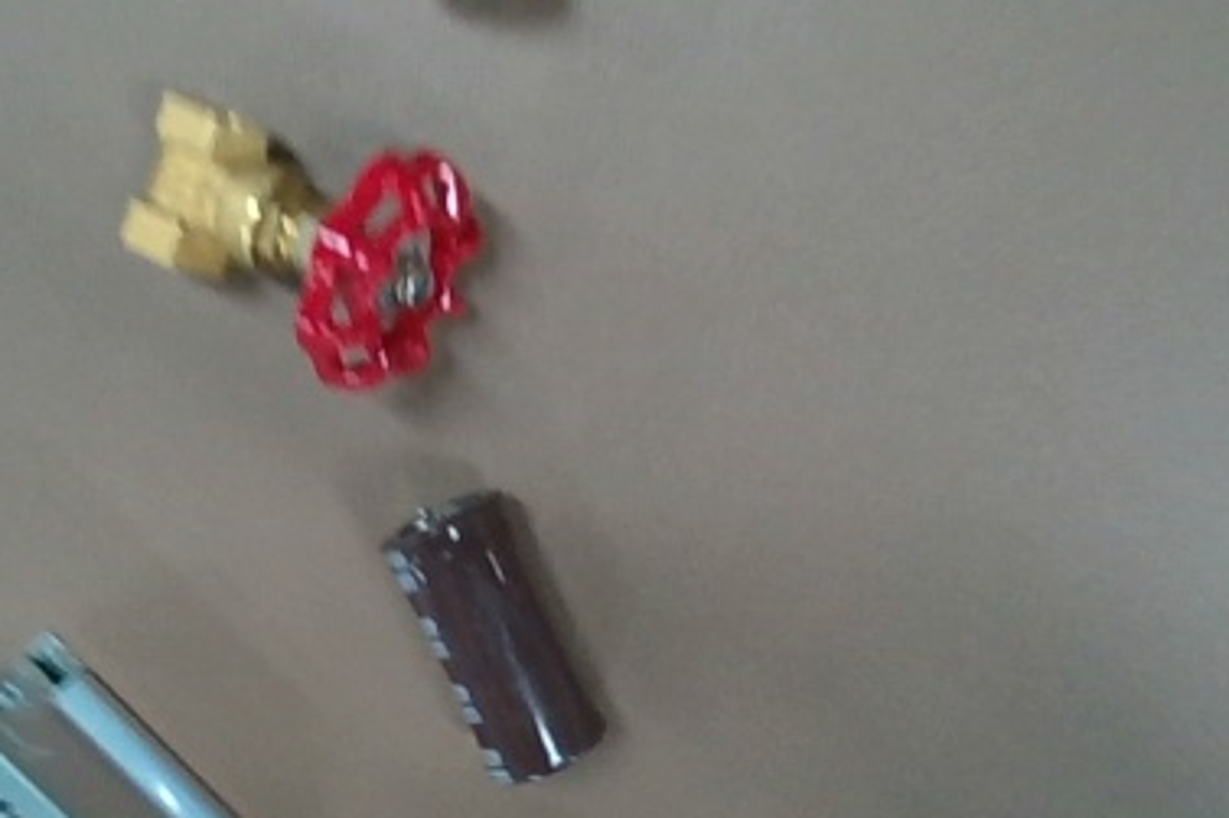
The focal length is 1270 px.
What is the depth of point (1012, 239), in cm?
27.0
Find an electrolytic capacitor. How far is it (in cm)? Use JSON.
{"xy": [497, 637], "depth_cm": 28.1}
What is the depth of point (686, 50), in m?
0.271
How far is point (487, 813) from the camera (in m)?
0.312
